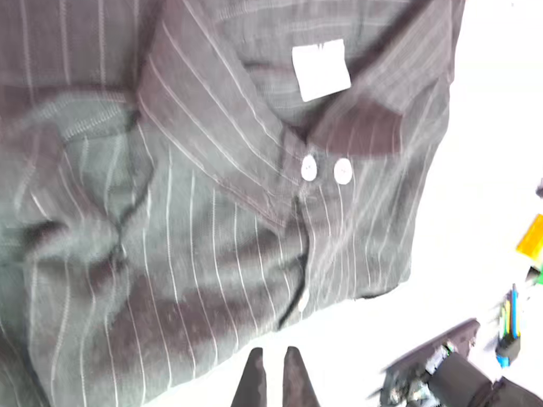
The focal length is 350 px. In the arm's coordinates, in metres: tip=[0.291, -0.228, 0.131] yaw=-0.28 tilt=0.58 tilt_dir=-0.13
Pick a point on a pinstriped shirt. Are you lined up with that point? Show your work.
Pinstriped shirt: at (149, 234)
Going straight down, the gripper lands at: (167, 207)
Error right in the image ≈ -0.010 m
Error up in the image ≈ -0.011 m
Image right, in the arm's axes = (cos(yaw), sin(yaw)) = (cos(-0.28), sin(-0.28)) = (0.961, -0.276)
Image up, in the arm's axes = (-sin(yaw), cos(yaw)) = (0.276, 0.961)
Move = error right × image right + error up × image up = -0.010 × (0.961, -0.276) + (-0.011) × (0.276, 0.961) = (-0.013, -0.008) m
Target = tip + move = (0.291, -0.228) + (-0.013, -0.008) = (0.278, -0.236) m
Length of the move = √((-0.013)² + (-0.008)²) = 0.015 m
Lined up (within 0.02 m)? 0.015 < 0.02, so yes
